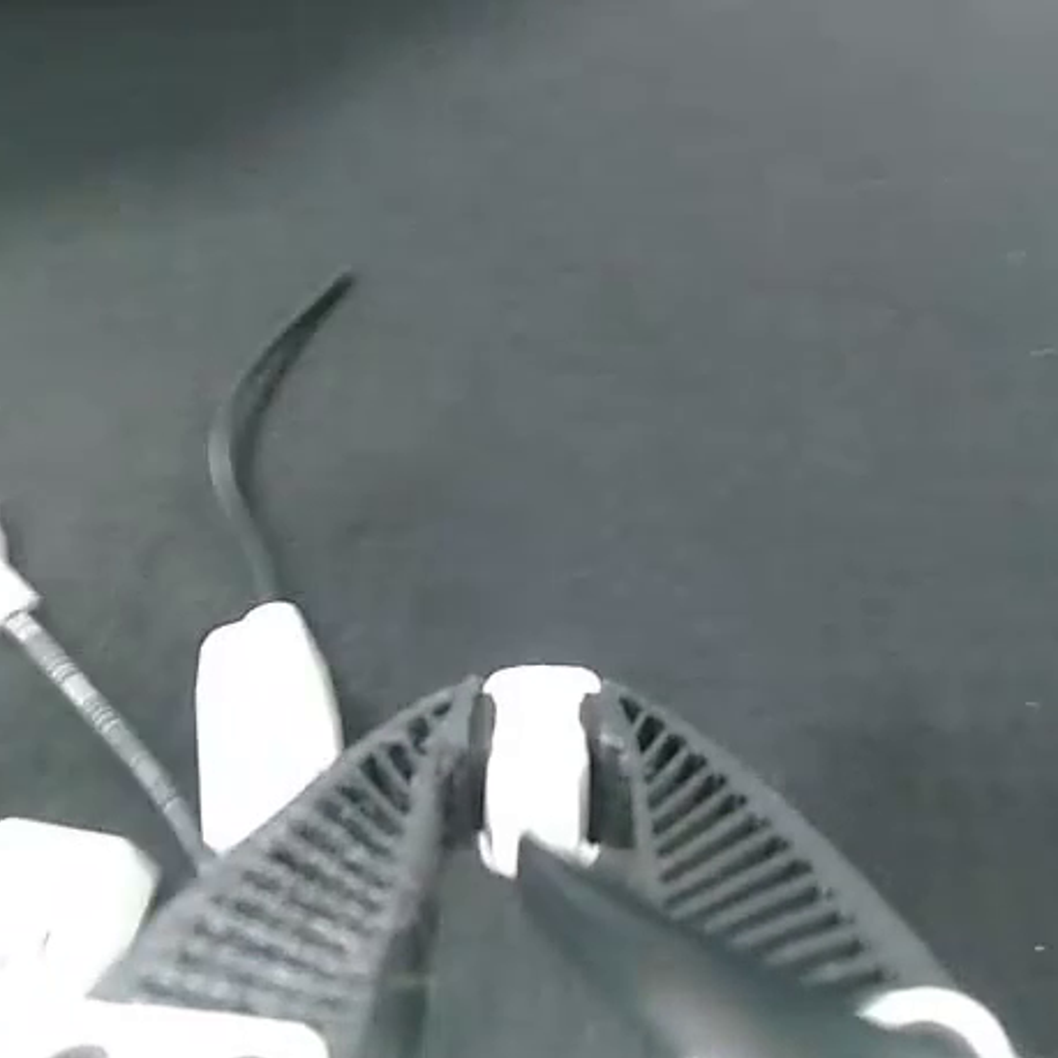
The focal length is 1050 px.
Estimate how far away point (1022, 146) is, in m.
0.299
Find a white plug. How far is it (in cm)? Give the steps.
Position in the image: (539, 735)
Opposite edges: (487, 769), (591, 771)
Size in pixels = √((591 - 487)² + (771 - 769)²) = 104 px
Real size ≈ 1.2 cm
Distance from the camera = focal length × real size / size in pixels = 1050 × 1.2 / 104 = 12.1 cm
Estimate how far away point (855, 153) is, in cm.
30.0
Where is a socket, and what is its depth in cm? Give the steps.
Position in the image: (266, 708)
Opposite edges: (197, 728), (340, 720)
Size in pixels = √((340 - 197)² + (728 - 720)²) = 143 px
Real size ≈ 2.7 cm
Distance from the camera = focal length × real size / size in pixels = 1050 × 2.7 / 143 = 19.8 cm
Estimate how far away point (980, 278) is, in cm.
27.5
